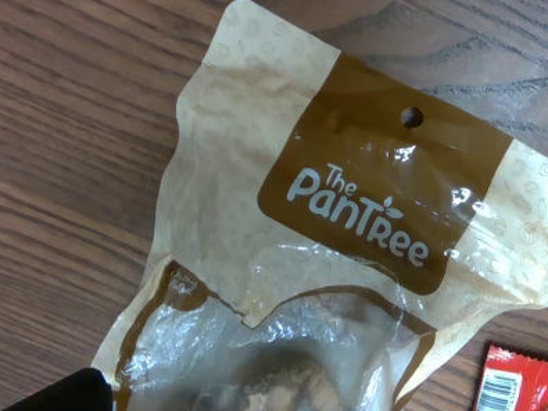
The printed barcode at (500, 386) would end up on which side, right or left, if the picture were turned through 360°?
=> Right
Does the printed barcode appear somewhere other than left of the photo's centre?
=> Yes
